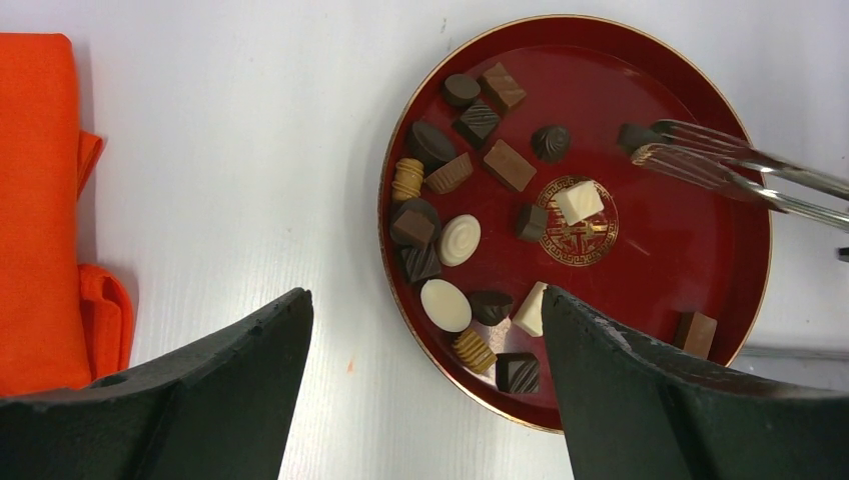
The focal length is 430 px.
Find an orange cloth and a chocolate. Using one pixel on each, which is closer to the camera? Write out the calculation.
Orange cloth: at (35, 200), depth ≈ 25.3 cm
Chocolate: at (461, 240), depth ≈ 29.9 cm
Compare the depths: 25.3 < 29.9
Answer: orange cloth
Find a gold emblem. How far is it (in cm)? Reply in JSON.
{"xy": [576, 228], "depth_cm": 32.7}
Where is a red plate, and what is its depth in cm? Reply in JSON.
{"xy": [690, 250], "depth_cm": 34.3}
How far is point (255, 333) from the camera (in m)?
0.101
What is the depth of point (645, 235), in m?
0.337
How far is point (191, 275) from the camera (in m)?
0.282
